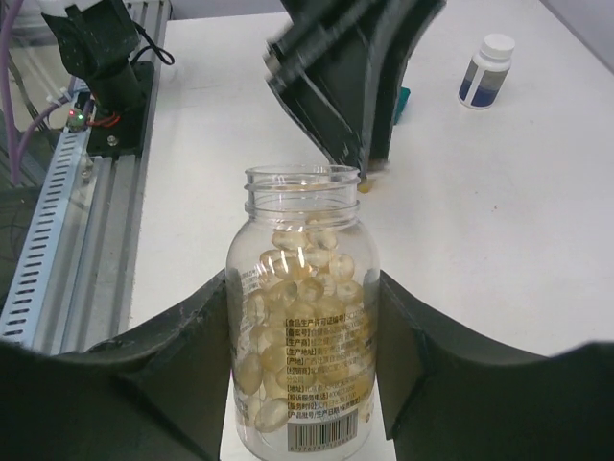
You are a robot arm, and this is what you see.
[request] Which is the closer of the two, the spot at pixel (27,318) or the spot at pixel (545,33)?
(A) the spot at pixel (27,318)
(B) the spot at pixel (545,33)
[reply] A
[request] What's the distance from my viewpoint to the spot at pixel (306,155)?
(A) 48.2 cm
(B) 97.2 cm
[reply] A
[request] How far does the spot at pixel (238,262) lie from the point of view of this shot?
(A) 6.7 cm
(B) 11.3 cm
[reply] B
